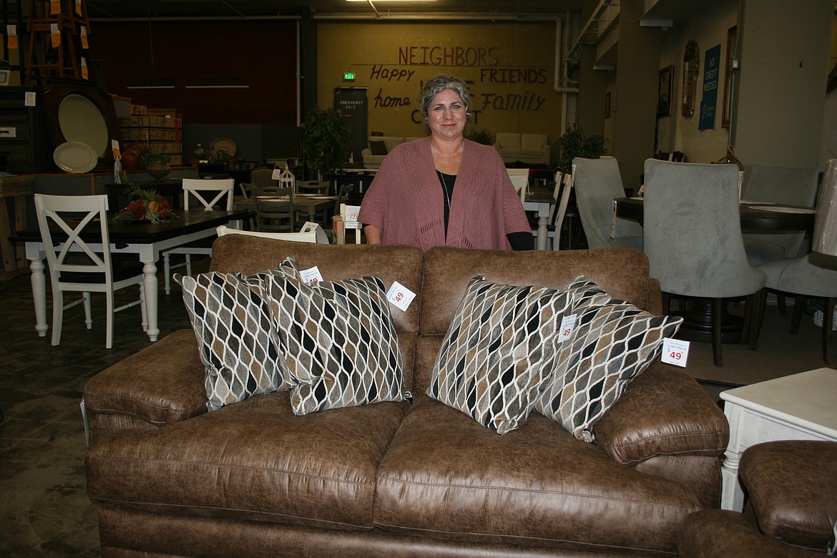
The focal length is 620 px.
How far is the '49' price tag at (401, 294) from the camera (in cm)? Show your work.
Edge pixels: (389, 289), (410, 303)
Actual span: about 9.2 cm
Apparent span = sqrt((410 - 389)^2 + (303 - 289)^2) = 25 px
Distance from the camera = focal length * actual span / apparent span = 620 * 9.2 / 25 = 228.2 cm
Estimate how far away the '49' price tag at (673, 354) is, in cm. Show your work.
Edge pixels: (661, 350), (688, 355)
Actual span: about 7.7 cm
Apparent span = sqrt((688 - 661)^2 + (355 - 350)^2) = 27 px
Distance from the camera = focal length * actual span / apparent span = 620 * 7.7 / 27 = 176.8 cm
